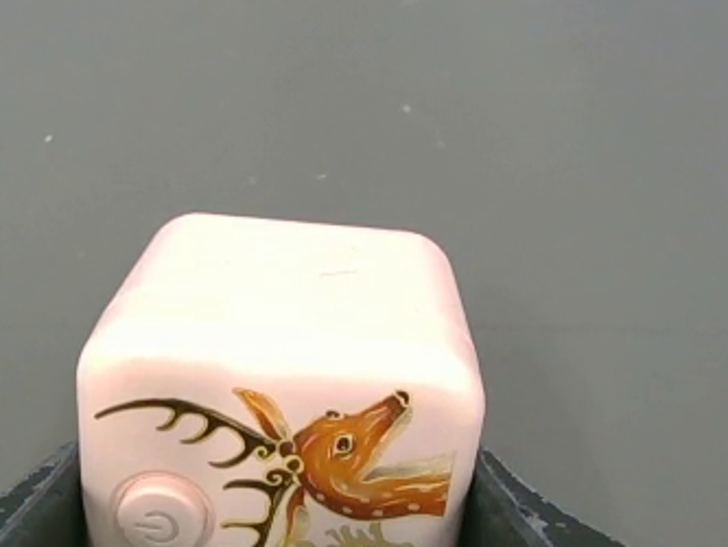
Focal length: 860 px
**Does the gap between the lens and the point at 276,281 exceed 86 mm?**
Yes

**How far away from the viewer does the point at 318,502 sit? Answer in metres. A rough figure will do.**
The range from the camera to the point at 318,502 is 0.12 m.

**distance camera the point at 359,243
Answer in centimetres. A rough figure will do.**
The point at 359,243 has a depth from the camera of 16 cm.

